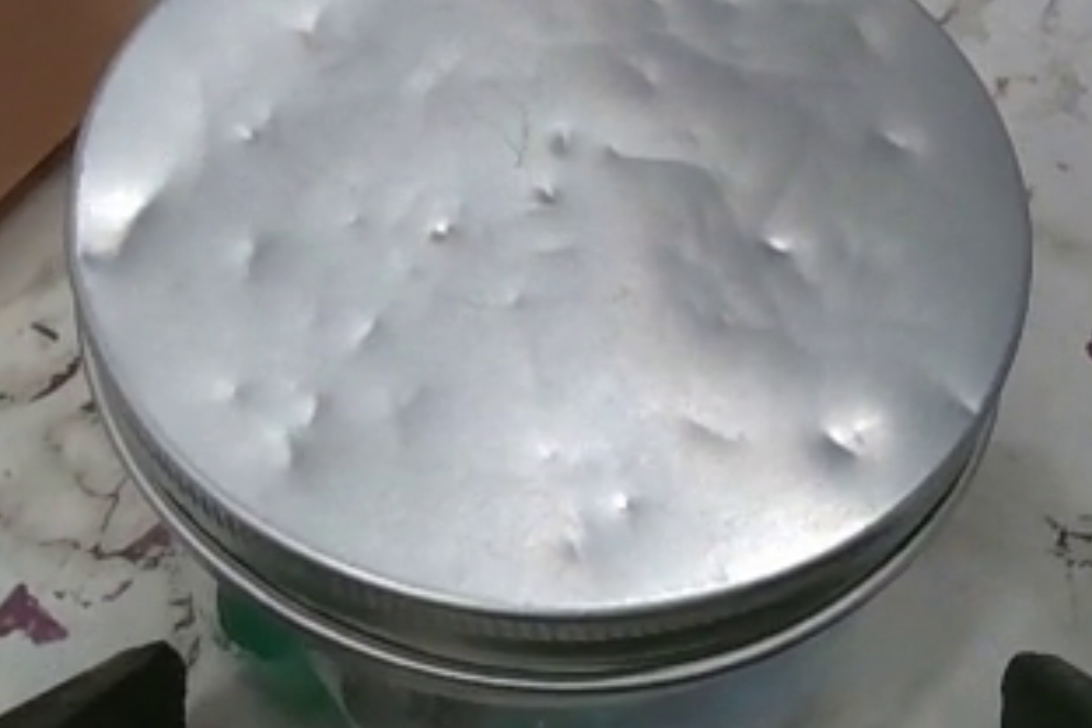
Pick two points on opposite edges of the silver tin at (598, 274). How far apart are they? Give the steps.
Actual size ≈ 7.8 cm
Endpoints: (75, 274), (1027, 274)
Apparent size = 1027 - 75 = 952 px
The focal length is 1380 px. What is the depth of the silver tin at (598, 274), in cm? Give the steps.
Depth = focal length * actual size / apparent size = 1380 * 7.8 / 952 = 11.3 cm
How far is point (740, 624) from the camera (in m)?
0.108
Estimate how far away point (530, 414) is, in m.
0.107
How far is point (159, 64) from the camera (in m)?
0.118
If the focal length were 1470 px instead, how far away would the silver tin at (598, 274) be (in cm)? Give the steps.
Depth = focal length * actual size / apparent size = 1470 * 7.8 / 952 = 12.0 cm
